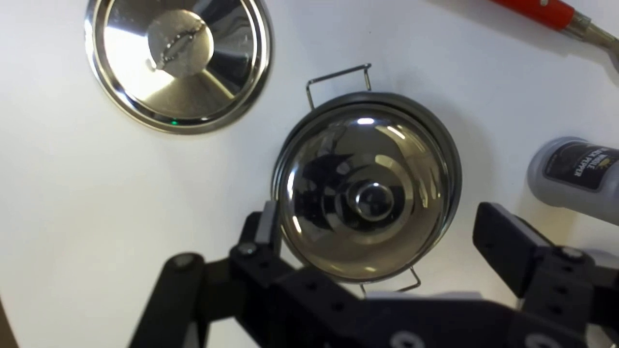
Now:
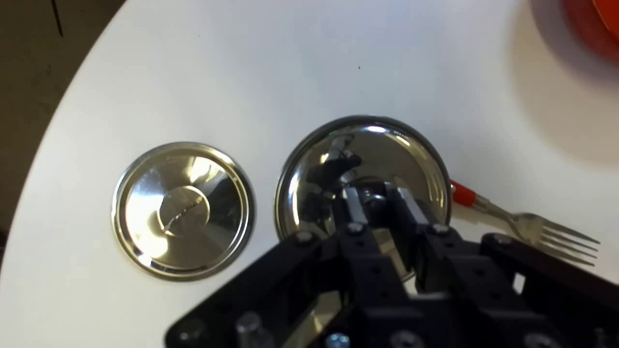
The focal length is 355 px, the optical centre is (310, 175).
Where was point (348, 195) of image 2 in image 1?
moved
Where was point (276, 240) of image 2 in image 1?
[303, 84]
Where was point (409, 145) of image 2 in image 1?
out of view
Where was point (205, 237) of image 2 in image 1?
[209, 78]
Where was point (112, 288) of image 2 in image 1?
[102, 143]
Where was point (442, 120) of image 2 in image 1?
out of view
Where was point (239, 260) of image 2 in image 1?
[255, 109]
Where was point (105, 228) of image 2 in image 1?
[81, 67]
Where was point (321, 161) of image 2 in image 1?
out of view
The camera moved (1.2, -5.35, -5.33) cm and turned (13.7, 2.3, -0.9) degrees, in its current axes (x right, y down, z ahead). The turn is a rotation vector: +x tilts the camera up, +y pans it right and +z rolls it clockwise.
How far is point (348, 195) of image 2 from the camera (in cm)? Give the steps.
Same point in image 1: it moved, so can't triangulate
Depth by eye ≈ 15.9 cm
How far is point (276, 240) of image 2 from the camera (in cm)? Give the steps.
Same point in image 1: (303, 84)
Lens distortion: small
With the camera's turn undone = (303, 84) rotated by (-13.7, -2.3, 0.9) degrees = (290, 171)
Disparity in y = 171 - 240 = -69 px
Pixels from centre = 171 - 175 = -4 px
Depth = (focal length * move down - pixels from centre * move ahead) / disparity = (355 * (-5.35) - (-4) * (-5.33)) / (-69) = (-1899.25 - 21.32) / (-69) = -1920.57 / (-69) = 27.8 cm
